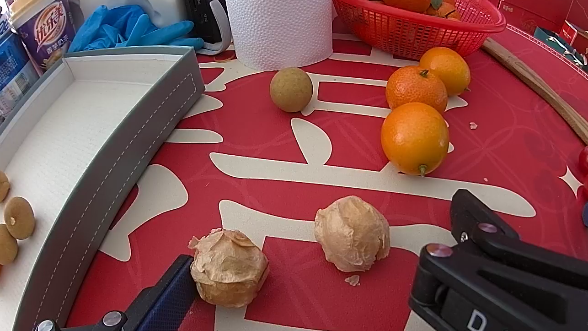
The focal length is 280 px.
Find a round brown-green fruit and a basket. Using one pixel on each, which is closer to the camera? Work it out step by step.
Round brown-green fruit: at (291, 87), depth ~ 15.2 cm
Basket: at (405, 33), depth ~ 17.6 cm
Compare the depths: 15.2 < 17.6
Closer: round brown-green fruit
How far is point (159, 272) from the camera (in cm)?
11.0
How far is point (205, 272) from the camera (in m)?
0.090
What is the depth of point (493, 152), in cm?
15.3
